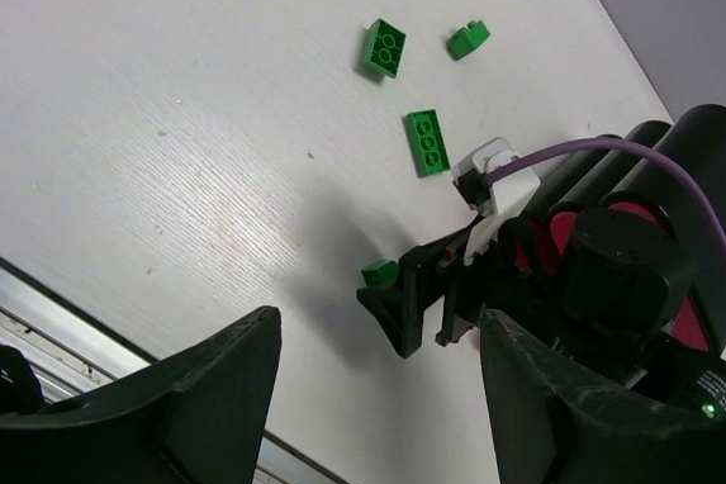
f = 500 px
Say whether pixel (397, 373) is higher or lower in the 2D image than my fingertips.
Lower.
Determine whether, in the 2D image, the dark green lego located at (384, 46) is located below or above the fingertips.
Above.
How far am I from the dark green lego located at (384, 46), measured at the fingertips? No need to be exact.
38 cm.
